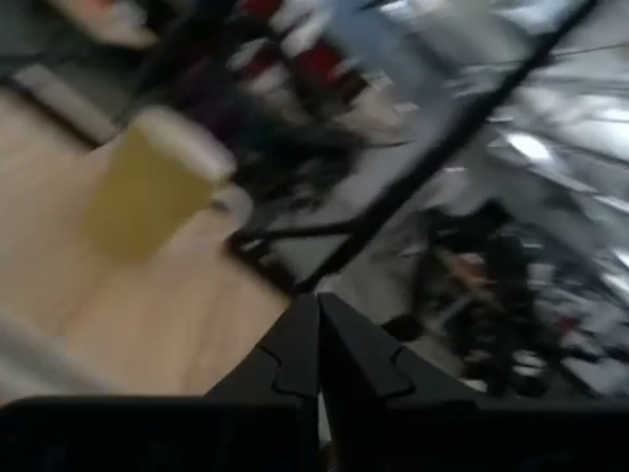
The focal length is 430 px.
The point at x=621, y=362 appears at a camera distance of 338.5 cm.
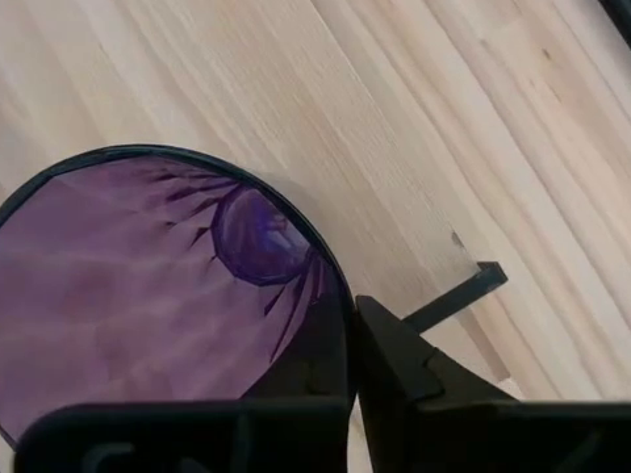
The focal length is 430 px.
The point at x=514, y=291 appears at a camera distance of 39.1 cm.
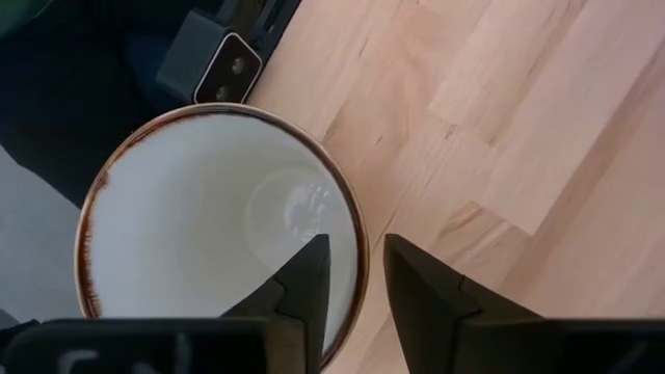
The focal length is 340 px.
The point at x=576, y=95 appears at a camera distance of 20.3 cm.
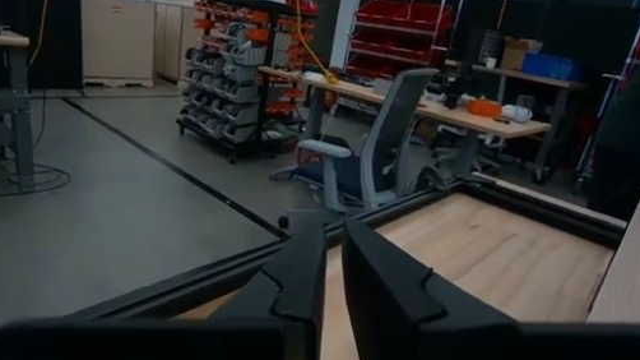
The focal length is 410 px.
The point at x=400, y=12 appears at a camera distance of 417.4 cm.
